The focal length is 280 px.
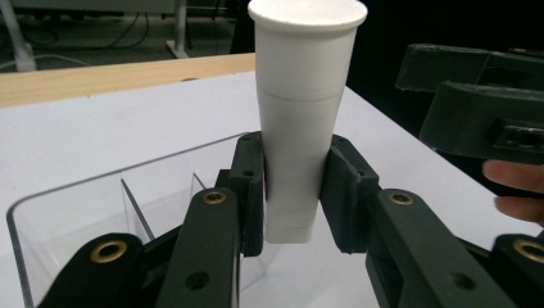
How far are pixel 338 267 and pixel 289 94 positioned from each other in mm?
214

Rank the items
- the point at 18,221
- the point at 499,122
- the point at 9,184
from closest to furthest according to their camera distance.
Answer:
the point at 499,122 < the point at 18,221 < the point at 9,184

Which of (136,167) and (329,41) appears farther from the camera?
(136,167)

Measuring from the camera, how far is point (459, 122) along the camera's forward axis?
92 mm

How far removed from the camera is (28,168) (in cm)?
23.6

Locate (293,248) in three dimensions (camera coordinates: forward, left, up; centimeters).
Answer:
(24.7, -1.9, -8.3)

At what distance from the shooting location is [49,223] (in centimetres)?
12.3

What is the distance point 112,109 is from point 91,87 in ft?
0.267

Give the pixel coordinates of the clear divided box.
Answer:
(78, 198)

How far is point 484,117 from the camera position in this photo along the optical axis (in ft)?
0.292

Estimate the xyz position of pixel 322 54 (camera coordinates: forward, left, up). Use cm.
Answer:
(6.6, -1.2, 2.4)

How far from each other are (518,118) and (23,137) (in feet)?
1.157

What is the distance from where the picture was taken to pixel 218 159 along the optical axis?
179mm

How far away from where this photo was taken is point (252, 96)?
0.404 meters

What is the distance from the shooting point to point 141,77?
0.404 metres

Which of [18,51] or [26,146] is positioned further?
[18,51]

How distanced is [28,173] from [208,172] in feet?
0.570

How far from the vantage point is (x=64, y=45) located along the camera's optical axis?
4.868ft
